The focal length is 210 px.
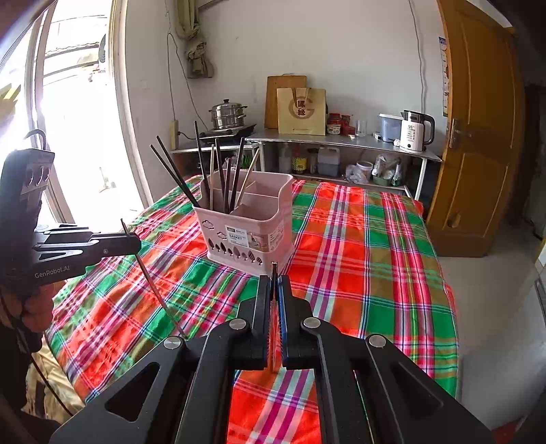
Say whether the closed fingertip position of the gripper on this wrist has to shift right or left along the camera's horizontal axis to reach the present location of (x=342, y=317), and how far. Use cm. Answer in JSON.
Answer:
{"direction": "right", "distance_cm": 9.5}

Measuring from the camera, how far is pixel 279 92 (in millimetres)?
1134

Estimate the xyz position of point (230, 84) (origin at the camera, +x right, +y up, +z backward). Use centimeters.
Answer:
(-34.2, 121.8, -144.1)

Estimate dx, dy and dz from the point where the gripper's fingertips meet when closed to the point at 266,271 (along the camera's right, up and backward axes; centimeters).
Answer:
(-0.9, -3.0, -20.3)

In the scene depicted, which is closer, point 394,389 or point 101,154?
point 394,389

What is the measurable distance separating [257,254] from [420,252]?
0.317 metres

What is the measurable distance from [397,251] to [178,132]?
163.3 cm

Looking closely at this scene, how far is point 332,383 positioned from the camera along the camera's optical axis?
48 mm

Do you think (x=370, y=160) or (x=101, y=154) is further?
(x=101, y=154)

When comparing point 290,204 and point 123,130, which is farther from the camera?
point 123,130

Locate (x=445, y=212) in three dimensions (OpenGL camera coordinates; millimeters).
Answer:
(1155, 108, -1032)

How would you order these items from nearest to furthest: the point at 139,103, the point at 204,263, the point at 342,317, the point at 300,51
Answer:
the point at 342,317 → the point at 204,263 → the point at 139,103 → the point at 300,51

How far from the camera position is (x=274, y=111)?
1435 millimetres

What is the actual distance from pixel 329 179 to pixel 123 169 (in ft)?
5.171

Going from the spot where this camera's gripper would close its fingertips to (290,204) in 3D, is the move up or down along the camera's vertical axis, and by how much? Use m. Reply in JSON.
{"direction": "up", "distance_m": 0.076}

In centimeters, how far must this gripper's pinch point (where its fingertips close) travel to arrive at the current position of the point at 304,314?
4.3

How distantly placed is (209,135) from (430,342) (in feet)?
5.013

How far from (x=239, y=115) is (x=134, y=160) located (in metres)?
0.827

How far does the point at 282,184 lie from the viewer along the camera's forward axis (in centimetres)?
33.5

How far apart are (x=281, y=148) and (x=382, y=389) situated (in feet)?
5.200

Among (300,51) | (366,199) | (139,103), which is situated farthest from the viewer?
(300,51)

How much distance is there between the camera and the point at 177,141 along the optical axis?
142.7cm

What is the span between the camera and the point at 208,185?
351mm

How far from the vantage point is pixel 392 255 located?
345mm

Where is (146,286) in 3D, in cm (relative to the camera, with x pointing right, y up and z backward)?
(-22.8, -10.3, -32.4)

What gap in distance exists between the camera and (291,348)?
0.228 ft

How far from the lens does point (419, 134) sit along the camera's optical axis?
0.843 metres
